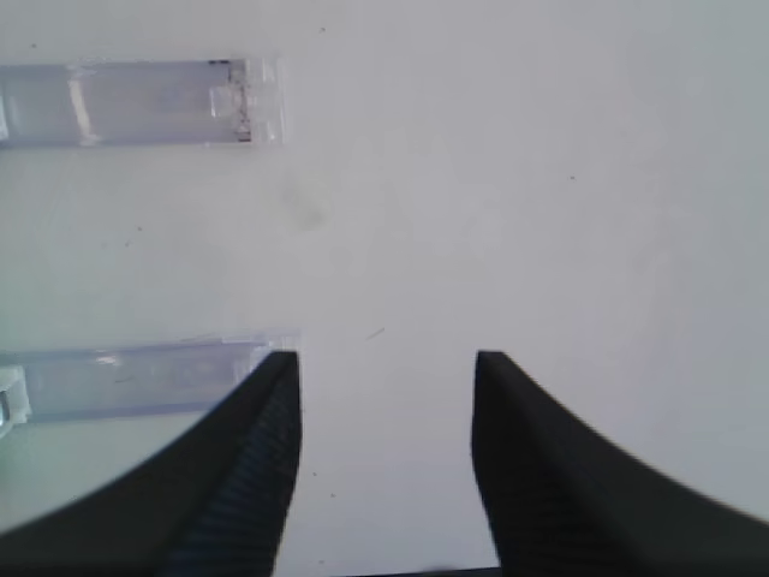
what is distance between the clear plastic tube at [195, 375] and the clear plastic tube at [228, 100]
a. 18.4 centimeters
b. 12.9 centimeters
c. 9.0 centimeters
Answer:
b
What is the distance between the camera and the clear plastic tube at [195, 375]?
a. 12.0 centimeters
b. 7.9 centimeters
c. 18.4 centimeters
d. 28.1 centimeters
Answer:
d
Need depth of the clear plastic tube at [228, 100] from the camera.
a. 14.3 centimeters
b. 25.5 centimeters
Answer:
b
